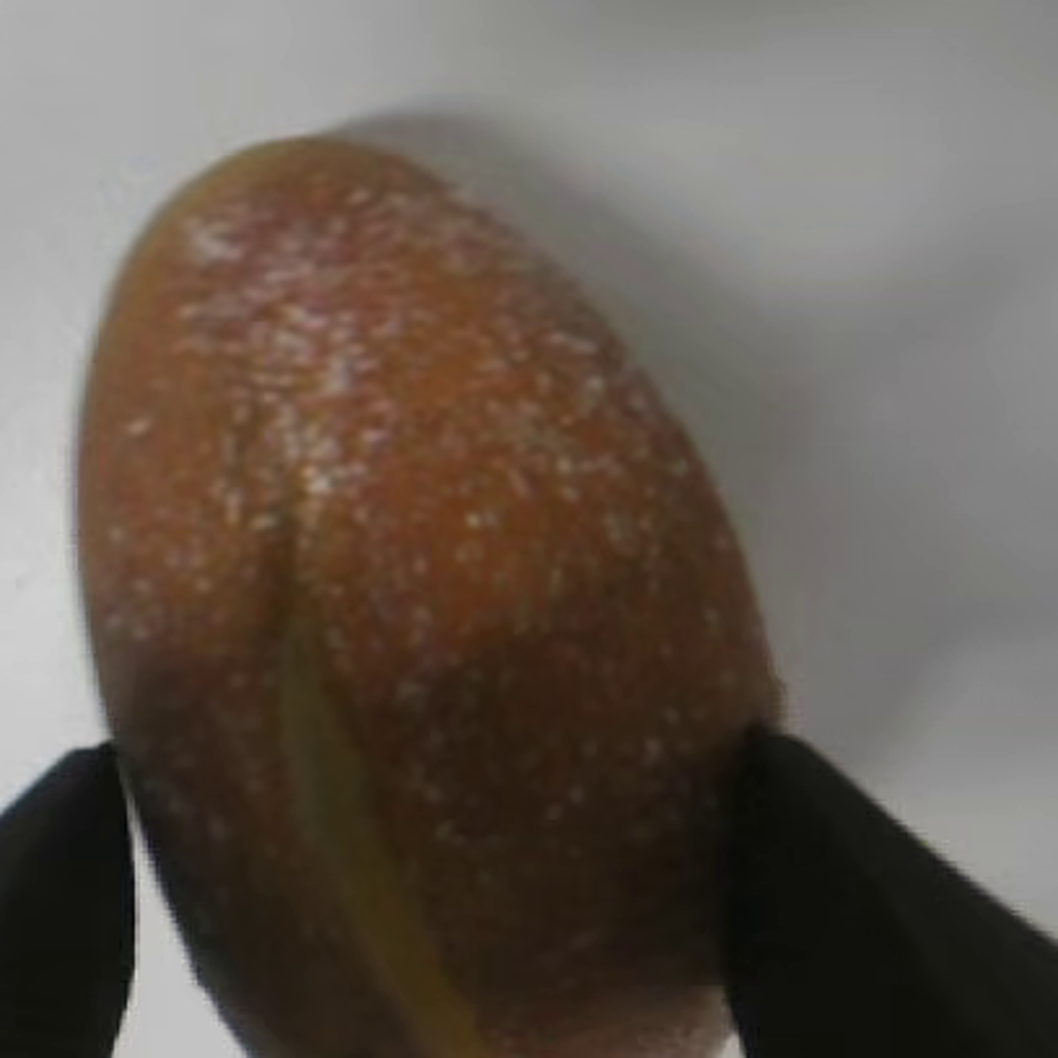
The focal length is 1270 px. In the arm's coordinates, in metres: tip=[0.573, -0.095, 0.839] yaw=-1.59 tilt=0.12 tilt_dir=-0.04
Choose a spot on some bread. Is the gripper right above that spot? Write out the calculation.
Bread: at (421, 636)
Spot straight below the gripper: (423, 832)
Gap right in the picture ≈ -0.001 m
Gap up in the picture ≈ 0.024 m
Picture right, in the arm's axes = (cos(yaw), sin(yaw)) = (cos(-1.59), sin(-1.59)) = (-0.019, -1.000)
Picture up, in the arm's axes = (-sin(yaw), cos(yaw)) = (1.000, -0.019)
Move = gap right × picture right + gap up × picture up = -0.001 × (-0.019, -1.000) + 0.024 × (1.000, -0.019) = (0.024, 0.001) m
New position = tip + move = (0.573, -0.095) + (0.024, 0.001) = (0.597, -0.094) m
Length of the move = √(0.024² + 0.001²) = 0.024 m
Lined up (within 0.02 m)? 0.024 ≥ 0.02, so no
